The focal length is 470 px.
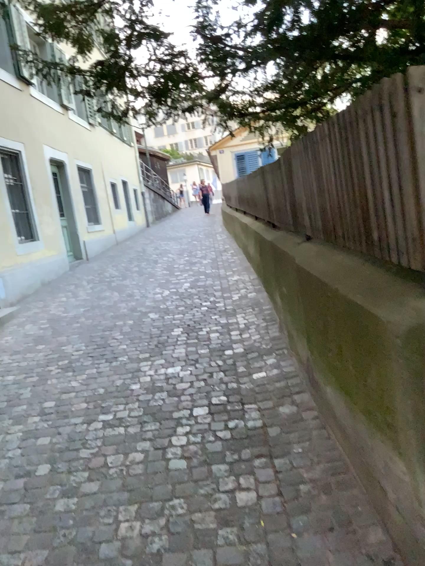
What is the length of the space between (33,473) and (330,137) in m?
2.24

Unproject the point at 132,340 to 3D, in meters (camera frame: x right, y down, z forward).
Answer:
(-0.74, 0.60, 4.44)

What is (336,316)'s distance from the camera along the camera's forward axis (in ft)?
6.73

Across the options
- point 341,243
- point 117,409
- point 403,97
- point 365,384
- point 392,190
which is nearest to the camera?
point 403,97

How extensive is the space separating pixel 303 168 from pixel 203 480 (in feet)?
5.99

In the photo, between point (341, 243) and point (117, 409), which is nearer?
point (341, 243)

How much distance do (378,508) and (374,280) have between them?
0.90 meters

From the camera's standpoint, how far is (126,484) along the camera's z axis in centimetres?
228

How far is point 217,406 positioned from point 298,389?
535mm

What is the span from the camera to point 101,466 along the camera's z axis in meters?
2.45

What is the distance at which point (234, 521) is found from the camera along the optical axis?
1955 millimetres

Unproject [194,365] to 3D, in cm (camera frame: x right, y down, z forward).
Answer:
(-13, 68, 366)

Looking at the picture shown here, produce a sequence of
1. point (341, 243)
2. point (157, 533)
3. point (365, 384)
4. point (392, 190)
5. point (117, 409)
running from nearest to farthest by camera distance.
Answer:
point (392, 190) < point (365, 384) < point (157, 533) < point (341, 243) < point (117, 409)

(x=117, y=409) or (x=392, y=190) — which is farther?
(x=117, y=409)

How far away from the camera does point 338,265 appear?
2.22 meters

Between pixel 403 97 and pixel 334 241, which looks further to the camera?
pixel 334 241

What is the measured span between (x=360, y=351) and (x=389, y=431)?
0.30 metres

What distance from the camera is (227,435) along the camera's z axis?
8.58ft

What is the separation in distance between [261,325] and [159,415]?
5.61 ft

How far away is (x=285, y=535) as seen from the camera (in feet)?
6.04

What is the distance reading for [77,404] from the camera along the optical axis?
3195 millimetres

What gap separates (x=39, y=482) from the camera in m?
2.38

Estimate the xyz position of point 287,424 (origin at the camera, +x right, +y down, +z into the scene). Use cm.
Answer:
(43, 83, 264)
